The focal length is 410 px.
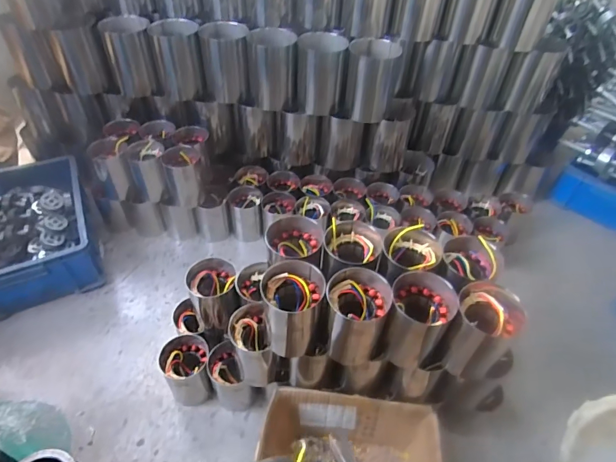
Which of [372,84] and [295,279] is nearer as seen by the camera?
[295,279]

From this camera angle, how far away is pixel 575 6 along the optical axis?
3.710ft

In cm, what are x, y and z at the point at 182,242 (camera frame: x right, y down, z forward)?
(-34.1, 3.1, 112.0)

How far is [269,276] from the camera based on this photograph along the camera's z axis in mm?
605

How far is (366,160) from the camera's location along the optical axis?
111.5 centimetres

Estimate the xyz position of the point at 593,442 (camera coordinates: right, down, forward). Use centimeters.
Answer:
(47.3, 35.1, 68.3)

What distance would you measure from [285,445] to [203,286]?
325 mm

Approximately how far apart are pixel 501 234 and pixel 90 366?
3.297 feet

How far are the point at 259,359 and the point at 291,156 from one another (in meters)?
0.601

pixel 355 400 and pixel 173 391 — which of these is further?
pixel 173 391

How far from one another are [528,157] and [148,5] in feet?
3.525

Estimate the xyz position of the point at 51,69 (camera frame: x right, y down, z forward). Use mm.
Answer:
(-640, -402, 1028)

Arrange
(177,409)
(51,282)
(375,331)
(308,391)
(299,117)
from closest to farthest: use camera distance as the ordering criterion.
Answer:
(375,331) < (308,391) < (177,409) < (51,282) < (299,117)

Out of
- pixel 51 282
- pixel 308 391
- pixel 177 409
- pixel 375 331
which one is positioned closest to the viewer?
pixel 375 331

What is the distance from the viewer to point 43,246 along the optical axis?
39.23 inches

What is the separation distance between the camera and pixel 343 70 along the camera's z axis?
95.5cm

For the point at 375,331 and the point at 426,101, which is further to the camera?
the point at 426,101

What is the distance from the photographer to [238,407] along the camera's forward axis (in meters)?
0.822

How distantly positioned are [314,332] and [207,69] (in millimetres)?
718

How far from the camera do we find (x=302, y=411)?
73.2 cm

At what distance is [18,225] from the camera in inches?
38.07

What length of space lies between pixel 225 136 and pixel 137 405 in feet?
2.279

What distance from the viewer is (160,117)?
1.092m
